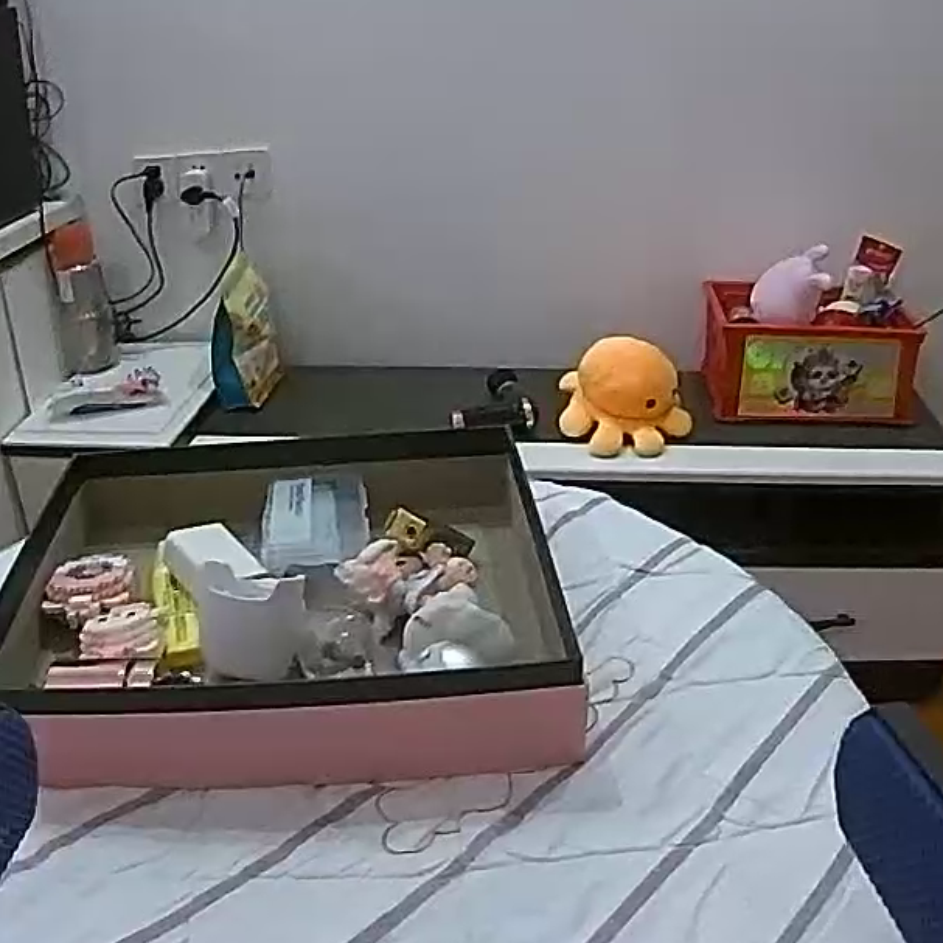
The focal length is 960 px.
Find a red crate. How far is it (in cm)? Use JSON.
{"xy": [762, 368], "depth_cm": 137.2}
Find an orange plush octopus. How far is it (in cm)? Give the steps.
Location: (623, 390)
Edge pixels: (626, 336), (626, 445)
Size in pixels = 445 − 336 = 109 px
Physical size ≈ 15.5 cm
Distance = focal length × physical size / size in pixels = 960 × 15.5 / 109 = 136.5 cm
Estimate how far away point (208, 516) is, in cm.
59.6
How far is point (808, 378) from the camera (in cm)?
136.6
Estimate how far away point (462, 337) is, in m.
1.638
